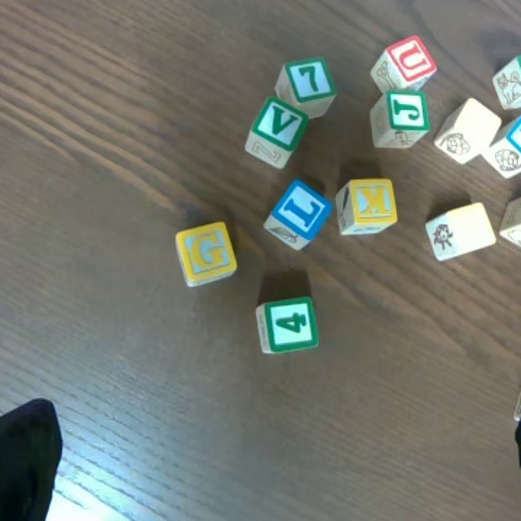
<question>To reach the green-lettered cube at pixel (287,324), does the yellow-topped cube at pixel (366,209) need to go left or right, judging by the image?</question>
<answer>left</answer>
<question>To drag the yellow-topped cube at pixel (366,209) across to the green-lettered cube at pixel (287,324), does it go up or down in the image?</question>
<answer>down</answer>
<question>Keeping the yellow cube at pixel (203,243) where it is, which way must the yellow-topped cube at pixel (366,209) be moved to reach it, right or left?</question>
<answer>left</answer>
